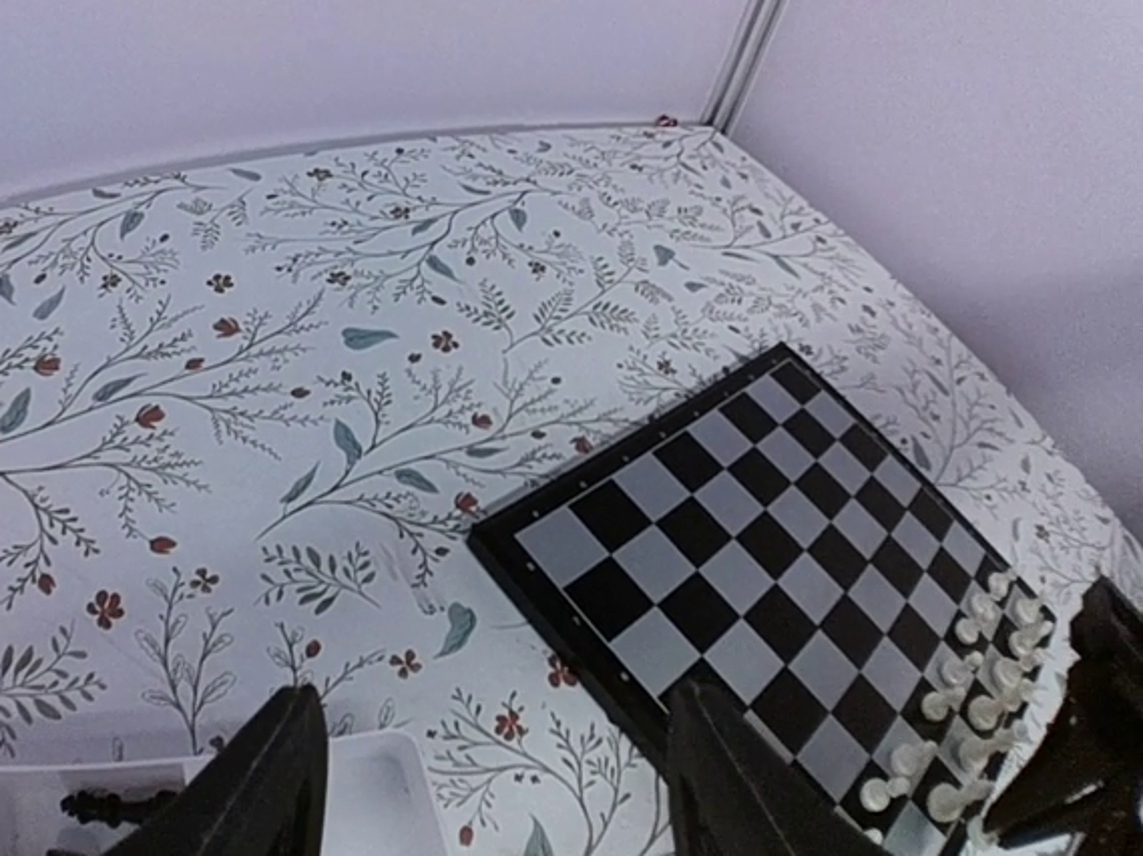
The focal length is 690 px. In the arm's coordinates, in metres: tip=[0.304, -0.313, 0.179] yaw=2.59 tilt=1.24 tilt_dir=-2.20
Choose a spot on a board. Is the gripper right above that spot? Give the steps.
Board: at (752, 547)
Where the gripper would land: (384, 834)
Error right in the image ≈ 0.170 m
Error up in the image ≈ 0.138 m
Image right, in the arm's axes = (cos(yaw), sin(yaw)) = (cos(2.59), sin(2.59)) = (-0.852, 0.524)
Image up, in the arm's axes = (-sin(yaw), cos(yaw)) = (-0.524, -0.852)
Move = error right × image right + error up × image up = 0.170 × (-0.852, 0.524) + 0.138 × (-0.524, -0.852) = (-0.217, -0.028) m
Goal = tip + move = (0.304, -0.313) + (-0.217, -0.028) = (0.087, -0.341) m
Length of the move = √((-0.217)² + (-0.028)²) = 0.219 m
Lined up (within 0.02 m)? 0.219 ≥ 0.02, so no
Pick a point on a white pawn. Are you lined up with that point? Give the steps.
White pawn: at (939, 702)
Where the gripper would land: (384, 834)
Error right in the image ≈ 0.269 m
Error up in the image ≈ 0.046 m
Image right, in the arm's axes = (cos(yaw), sin(yaw)) = (cos(2.59), sin(2.59)) = (-0.852, 0.524)
Image up, in the arm's axes = (-sin(yaw), cos(yaw)) = (-0.524, -0.852)
Move = error right × image right + error up × image up = 0.269 × (-0.852, 0.524) + 0.046 × (-0.524, -0.852) = (-0.253, 0.102) m
Goal = tip + move = (0.304, -0.313) + (-0.253, 0.102) = (0.051, -0.211) m
Length of the move = √((-0.253)² + 0.102²) = 0.273 m
Lined up (within 0.02 m)? 0.273 ≥ 0.02, so no
